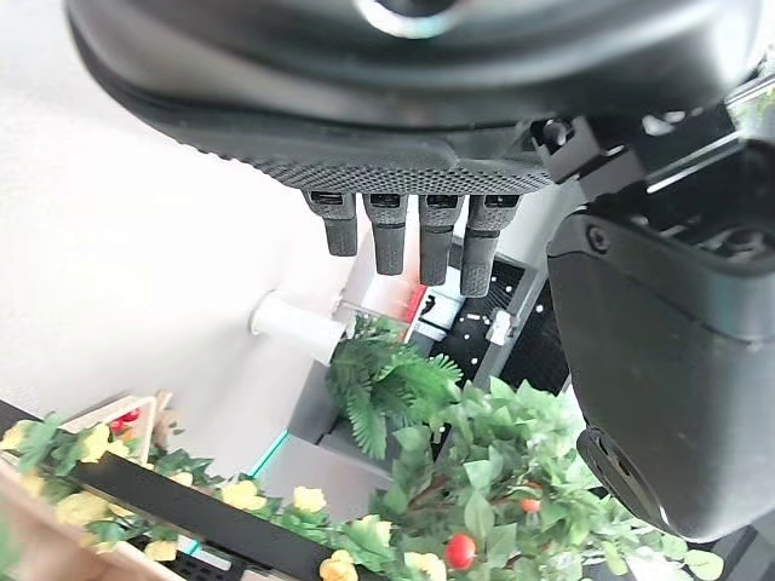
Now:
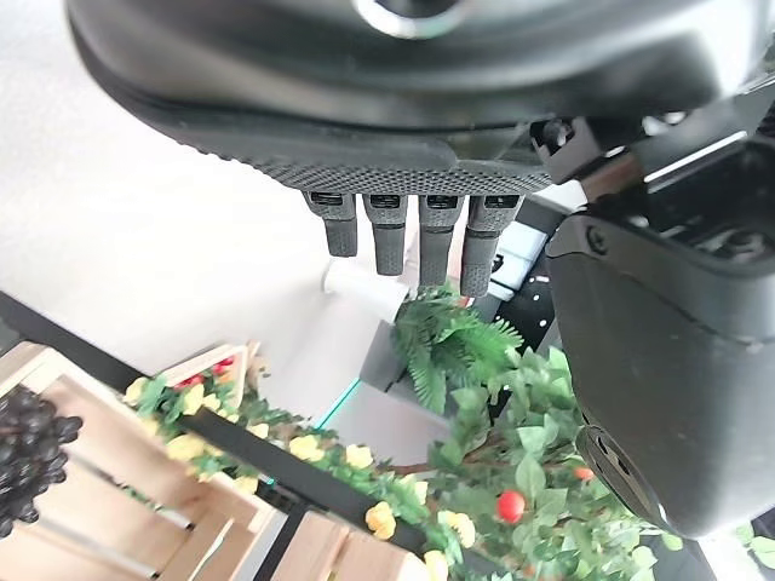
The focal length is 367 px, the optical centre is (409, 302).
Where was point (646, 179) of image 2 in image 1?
on the gripper
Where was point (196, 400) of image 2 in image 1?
[100, 444]
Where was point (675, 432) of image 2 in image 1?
on the gripper
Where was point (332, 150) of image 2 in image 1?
on the gripper
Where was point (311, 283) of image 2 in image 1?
[237, 323]
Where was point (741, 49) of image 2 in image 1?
on the gripper
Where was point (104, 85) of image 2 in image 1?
on the gripper
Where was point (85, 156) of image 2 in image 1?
out of view
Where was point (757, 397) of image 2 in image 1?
on the gripper
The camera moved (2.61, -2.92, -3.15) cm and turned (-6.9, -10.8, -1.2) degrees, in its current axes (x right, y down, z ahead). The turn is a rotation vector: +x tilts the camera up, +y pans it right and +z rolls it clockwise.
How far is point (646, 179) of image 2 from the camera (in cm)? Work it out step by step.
Match in image 1: it moves with the camera, so can't triangulate
Depth ~ 5.7 cm
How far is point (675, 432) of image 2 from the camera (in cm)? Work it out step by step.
Match in image 1: it moves with the camera, so can't triangulate
Depth ~ 7.3 cm
